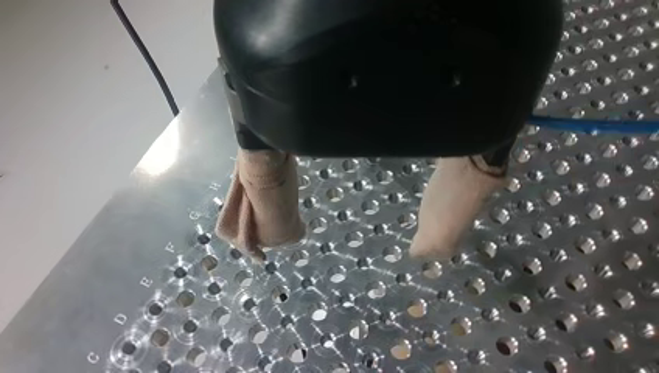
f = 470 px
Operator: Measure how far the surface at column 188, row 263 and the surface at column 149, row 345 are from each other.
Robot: about 1.6 inches
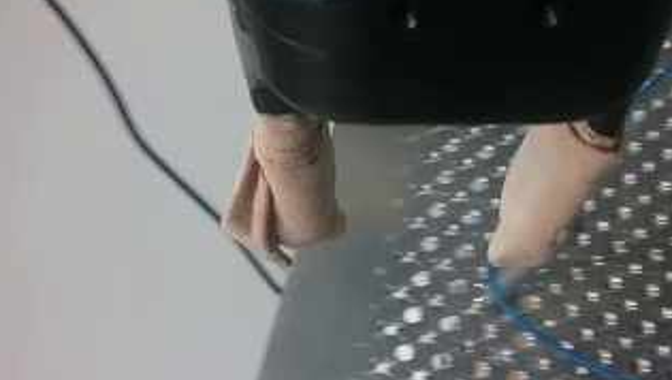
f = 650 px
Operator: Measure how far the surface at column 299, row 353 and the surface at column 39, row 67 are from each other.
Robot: about 9.4 inches
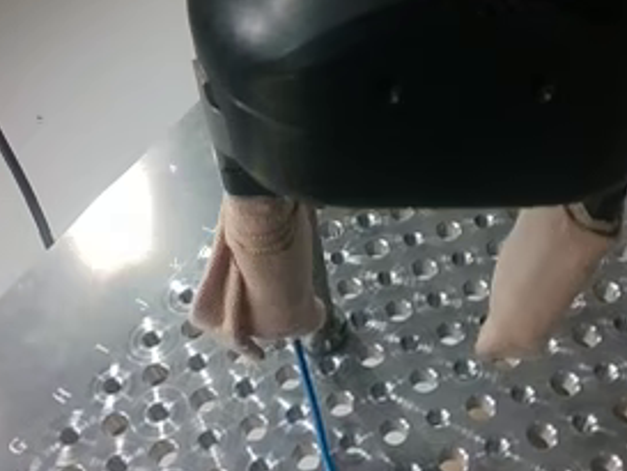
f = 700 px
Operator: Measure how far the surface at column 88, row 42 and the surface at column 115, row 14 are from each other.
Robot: about 3.2 inches
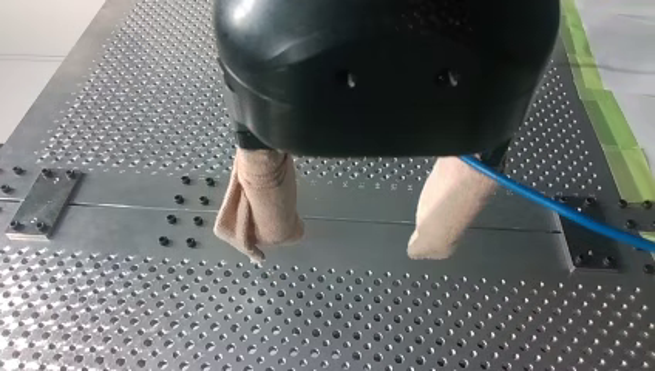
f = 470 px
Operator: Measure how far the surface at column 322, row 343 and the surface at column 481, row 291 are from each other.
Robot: about 6.8 inches
